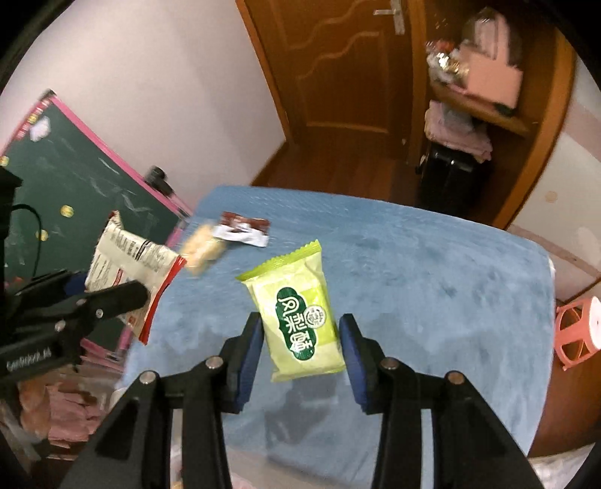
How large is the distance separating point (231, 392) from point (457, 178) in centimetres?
102.7

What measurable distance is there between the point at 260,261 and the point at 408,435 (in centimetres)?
30.7

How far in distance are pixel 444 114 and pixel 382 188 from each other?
1.880ft

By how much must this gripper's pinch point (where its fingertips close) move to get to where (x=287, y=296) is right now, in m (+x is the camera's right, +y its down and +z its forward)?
(-0.008, -0.017, -0.012)

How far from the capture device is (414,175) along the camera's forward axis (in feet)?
3.912

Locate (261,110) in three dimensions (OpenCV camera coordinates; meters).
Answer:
(-0.241, -0.905, 1.174)

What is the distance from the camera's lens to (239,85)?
95.1 centimetres

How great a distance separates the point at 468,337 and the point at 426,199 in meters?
0.934

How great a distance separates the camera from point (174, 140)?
2.563 feet

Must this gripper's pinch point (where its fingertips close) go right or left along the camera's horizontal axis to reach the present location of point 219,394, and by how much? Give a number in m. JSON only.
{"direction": "left", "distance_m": 0.030}

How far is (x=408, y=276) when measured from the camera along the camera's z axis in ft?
0.893

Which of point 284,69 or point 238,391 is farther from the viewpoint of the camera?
point 284,69

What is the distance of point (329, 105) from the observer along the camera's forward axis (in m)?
1.153

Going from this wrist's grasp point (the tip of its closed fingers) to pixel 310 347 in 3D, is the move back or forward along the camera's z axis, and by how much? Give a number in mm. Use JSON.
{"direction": "back", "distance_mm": 20}

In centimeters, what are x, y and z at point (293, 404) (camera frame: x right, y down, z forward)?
(-0.8, 17.2, 23.2)

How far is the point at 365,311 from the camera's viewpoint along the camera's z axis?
10.48 inches

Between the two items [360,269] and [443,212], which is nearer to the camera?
[360,269]

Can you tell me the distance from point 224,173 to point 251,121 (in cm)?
36.7

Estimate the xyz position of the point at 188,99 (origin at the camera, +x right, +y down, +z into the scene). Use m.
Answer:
(-0.496, -0.704, 0.743)

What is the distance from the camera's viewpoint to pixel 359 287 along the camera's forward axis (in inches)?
11.11

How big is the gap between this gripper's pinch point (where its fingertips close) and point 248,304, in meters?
0.194

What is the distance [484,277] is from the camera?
0.240 metres

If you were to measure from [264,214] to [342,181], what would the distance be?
1.026 m

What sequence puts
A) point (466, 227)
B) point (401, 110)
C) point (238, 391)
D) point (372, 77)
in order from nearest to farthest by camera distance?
point (238, 391)
point (466, 227)
point (372, 77)
point (401, 110)

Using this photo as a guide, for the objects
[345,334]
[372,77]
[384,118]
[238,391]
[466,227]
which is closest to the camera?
[238,391]

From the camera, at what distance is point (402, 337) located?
0.240 metres
